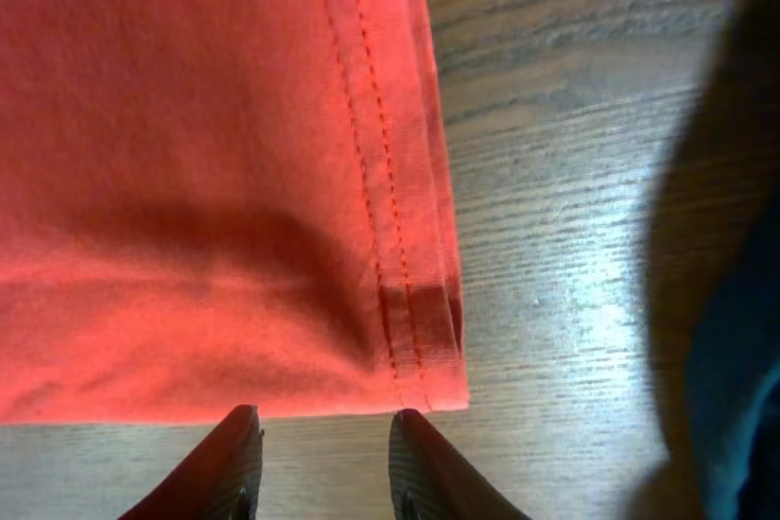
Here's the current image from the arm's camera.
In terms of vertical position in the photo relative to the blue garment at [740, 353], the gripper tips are further down.
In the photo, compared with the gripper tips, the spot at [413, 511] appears lower.
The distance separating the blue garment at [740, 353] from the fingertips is 0.088 meters.
